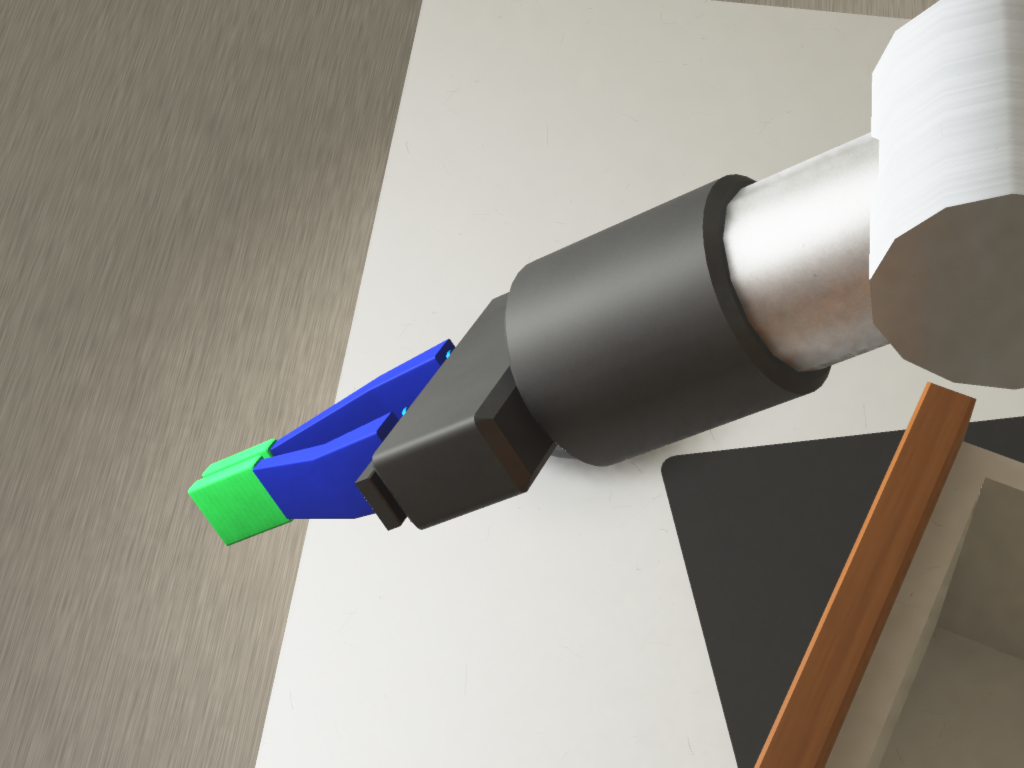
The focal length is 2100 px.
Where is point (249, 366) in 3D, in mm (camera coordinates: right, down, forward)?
(-269, -18, 2147)

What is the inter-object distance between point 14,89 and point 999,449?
5.240ft

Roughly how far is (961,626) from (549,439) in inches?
5.14

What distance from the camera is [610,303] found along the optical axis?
57.2 cm

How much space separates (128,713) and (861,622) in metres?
1.517

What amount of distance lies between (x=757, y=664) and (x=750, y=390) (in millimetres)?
453

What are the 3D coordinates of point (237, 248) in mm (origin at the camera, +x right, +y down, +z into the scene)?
(-295, -146, 2252)

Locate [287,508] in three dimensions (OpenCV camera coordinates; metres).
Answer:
(-0.073, 0.040, 0.677)

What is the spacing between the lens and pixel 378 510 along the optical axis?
0.609m

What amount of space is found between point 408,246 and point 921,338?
659 mm

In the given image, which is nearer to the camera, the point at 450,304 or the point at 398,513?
the point at 398,513

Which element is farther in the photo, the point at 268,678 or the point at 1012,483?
the point at 268,678

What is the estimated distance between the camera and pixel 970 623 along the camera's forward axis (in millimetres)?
533

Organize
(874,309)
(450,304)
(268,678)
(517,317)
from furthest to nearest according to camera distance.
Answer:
(268,678)
(450,304)
(517,317)
(874,309)

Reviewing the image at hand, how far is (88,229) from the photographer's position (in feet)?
7.427

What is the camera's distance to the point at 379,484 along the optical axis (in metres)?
0.607

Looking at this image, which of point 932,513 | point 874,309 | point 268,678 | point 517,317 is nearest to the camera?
point 932,513

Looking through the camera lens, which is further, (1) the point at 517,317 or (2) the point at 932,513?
(1) the point at 517,317

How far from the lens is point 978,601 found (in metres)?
0.525

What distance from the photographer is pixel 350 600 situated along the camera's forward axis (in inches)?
39.90

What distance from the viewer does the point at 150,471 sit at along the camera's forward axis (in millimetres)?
2058

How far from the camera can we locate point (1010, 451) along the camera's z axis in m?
1.082

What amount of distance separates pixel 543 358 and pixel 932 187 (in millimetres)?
130
